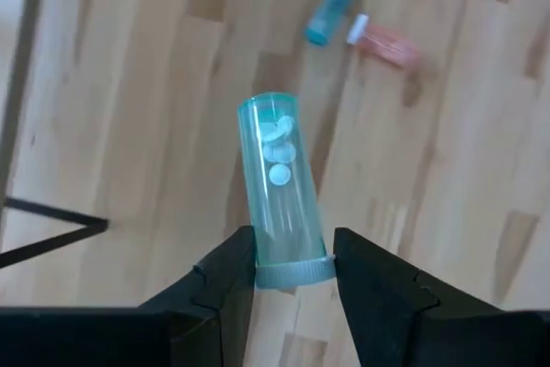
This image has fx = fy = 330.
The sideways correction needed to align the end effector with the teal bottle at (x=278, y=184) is 7mm to the left.
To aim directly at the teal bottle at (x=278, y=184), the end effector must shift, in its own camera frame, up.
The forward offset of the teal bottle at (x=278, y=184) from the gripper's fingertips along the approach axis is 8mm.
